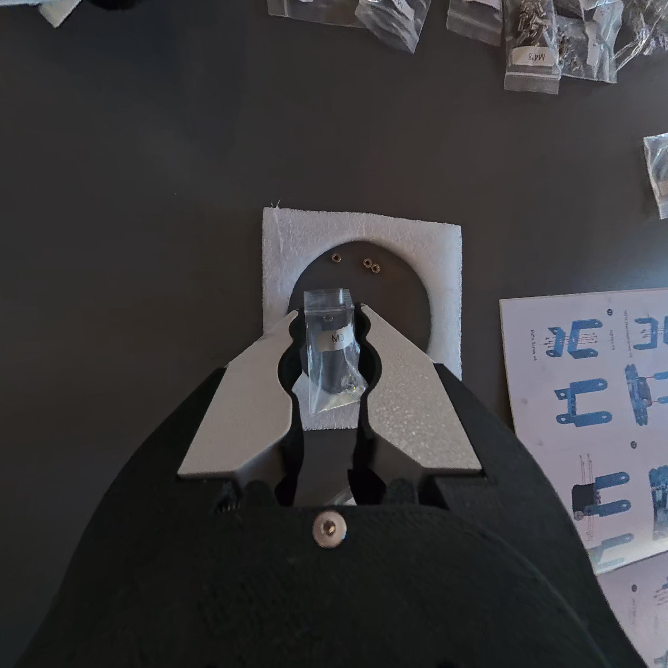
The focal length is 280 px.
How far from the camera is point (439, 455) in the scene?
0.219 feet

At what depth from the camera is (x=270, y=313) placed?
15.2 centimetres

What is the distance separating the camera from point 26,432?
0.133 m

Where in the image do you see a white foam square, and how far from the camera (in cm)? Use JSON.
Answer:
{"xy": [361, 235], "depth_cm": 16.4}

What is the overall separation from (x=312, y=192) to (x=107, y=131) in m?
0.105

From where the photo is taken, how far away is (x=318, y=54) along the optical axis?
16.2 cm

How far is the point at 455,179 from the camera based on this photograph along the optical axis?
181 millimetres

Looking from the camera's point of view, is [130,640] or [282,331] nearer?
[130,640]

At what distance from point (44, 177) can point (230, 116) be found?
9.5 cm

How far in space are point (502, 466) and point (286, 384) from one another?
0.226 feet

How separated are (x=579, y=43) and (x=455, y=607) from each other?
0.329 metres

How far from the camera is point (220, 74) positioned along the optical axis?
15.1 cm

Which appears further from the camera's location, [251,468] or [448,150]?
[448,150]

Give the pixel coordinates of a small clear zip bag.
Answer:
[330,347]

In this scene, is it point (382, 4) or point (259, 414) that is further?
point (382, 4)

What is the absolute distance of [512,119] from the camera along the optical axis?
190 millimetres

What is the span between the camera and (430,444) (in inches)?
2.72

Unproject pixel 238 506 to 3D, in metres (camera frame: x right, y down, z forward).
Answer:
(-0.022, 0.040, 0.064)

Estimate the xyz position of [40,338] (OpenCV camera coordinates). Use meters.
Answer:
(-0.141, 0.002, 0.134)

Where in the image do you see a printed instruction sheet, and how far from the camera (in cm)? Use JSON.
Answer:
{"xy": [578, 397], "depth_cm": 19.8}
